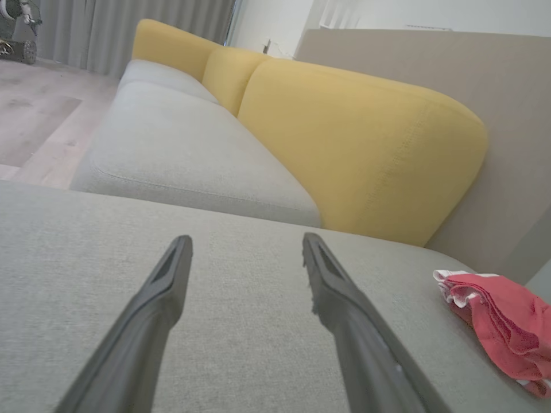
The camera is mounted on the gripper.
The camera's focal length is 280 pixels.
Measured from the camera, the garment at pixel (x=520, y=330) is 313 mm away.
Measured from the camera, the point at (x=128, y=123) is 684 mm away.
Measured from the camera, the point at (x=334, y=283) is 80 mm away.
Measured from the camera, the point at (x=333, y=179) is 769 mm away.
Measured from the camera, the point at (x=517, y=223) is 691 mm away.
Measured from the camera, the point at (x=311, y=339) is 253 mm away.
